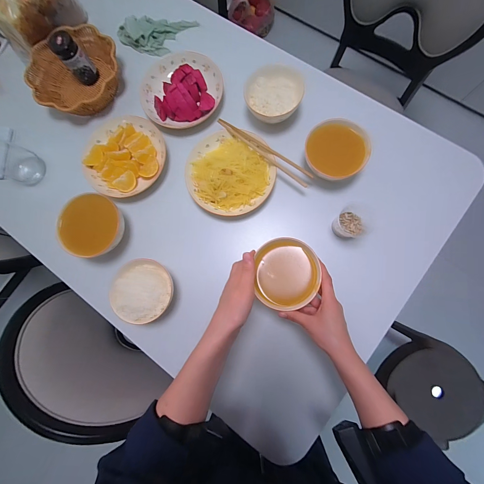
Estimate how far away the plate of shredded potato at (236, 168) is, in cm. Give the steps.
Edges: (191, 151), (263, 203)
Actual span ~ 20.3 cm
Span in the image = sqrt((263 - 191)**2 + (203 - 151)**2) = 89 px
Focal length ~ 240 px
Distance from the camera = focal length * actual span / span in the image = 240 * 20.3 / 89 = 54.7 cm
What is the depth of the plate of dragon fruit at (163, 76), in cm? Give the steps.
Edges: (140, 90), (223, 90)
Actual span ~ 21.2 cm
Span in the image = 223 - 140 = 83 px
Distance from the camera = focal length * actual span / span in the image = 240 * 21.2 / 83 = 61.3 cm
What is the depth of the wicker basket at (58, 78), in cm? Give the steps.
Edges: (24, 73), (119, 73)
Actual span ~ 24.5 cm
Span in the image = 119 - 24 = 95 px
Distance from the camera = focal length * actual span / span in the image = 240 * 24.5 / 95 = 61.9 cm
